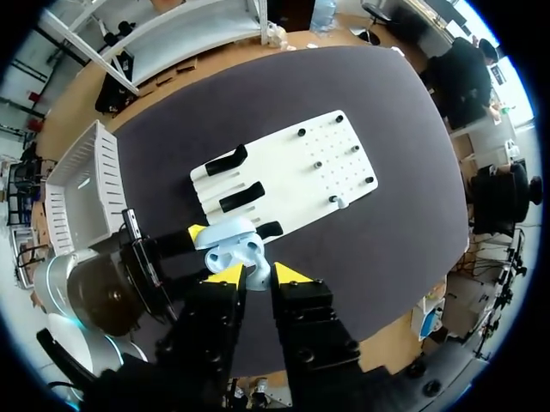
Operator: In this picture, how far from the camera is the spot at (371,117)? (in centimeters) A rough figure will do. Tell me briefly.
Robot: The distance from the camera to the spot at (371,117) is 29 cm.
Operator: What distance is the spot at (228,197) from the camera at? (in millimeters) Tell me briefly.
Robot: The camera sees the spot at (228,197) at a depth of 262 mm.
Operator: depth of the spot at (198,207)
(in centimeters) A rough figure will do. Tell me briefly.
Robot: The estimated depth of the spot at (198,207) from the camera is 29 cm.
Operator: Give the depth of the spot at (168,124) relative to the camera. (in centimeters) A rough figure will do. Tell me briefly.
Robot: Looking through the camera, the spot at (168,124) is about 30 cm away.
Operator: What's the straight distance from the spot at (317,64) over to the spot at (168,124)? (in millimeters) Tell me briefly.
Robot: The distance separating the spot at (317,64) and the spot at (168,124) is roughly 331 mm.
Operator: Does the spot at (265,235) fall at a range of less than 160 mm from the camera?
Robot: no
